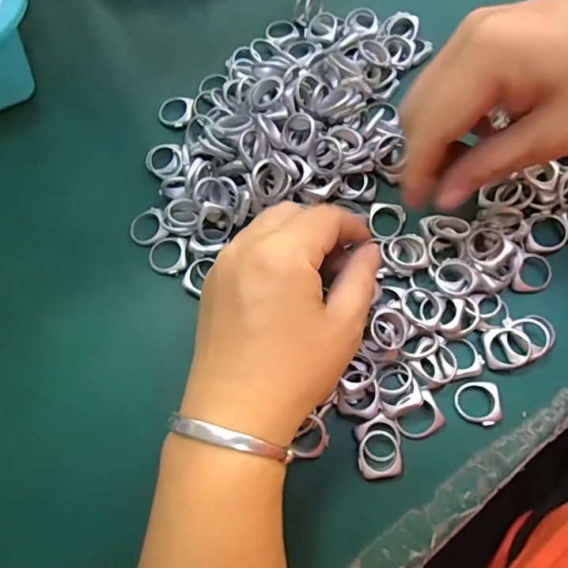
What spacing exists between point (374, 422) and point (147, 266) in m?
0.15

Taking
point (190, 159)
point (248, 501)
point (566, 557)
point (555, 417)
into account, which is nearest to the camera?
point (248, 501)

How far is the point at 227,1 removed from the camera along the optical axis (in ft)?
1.12

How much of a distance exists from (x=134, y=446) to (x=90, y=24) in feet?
0.98

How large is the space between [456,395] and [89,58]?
1.056 feet

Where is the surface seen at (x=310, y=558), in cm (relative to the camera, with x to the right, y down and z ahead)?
(1.2, 12.6, 21.7)

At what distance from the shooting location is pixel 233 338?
0.611ft

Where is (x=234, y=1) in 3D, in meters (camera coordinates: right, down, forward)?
(-0.036, -0.205, 0.344)

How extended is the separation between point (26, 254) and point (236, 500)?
7.68 inches

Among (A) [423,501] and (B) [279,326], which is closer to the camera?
(B) [279,326]

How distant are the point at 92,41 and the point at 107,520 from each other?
31.2 centimetres

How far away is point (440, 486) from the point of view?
22.8cm

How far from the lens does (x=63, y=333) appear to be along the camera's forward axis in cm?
26.1

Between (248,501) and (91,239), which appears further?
(91,239)

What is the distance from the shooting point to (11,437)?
241 millimetres

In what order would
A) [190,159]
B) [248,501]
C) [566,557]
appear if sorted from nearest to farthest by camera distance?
[248,501]
[566,557]
[190,159]

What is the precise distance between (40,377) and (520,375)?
251 mm

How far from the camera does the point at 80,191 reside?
289 mm

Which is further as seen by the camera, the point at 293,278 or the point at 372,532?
the point at 372,532

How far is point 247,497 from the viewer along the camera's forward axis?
6.81 inches

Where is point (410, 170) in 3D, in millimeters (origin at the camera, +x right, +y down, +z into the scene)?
(60, -53, 222)

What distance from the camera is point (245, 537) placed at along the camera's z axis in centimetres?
16.9

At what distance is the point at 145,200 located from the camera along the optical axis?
11.22 inches
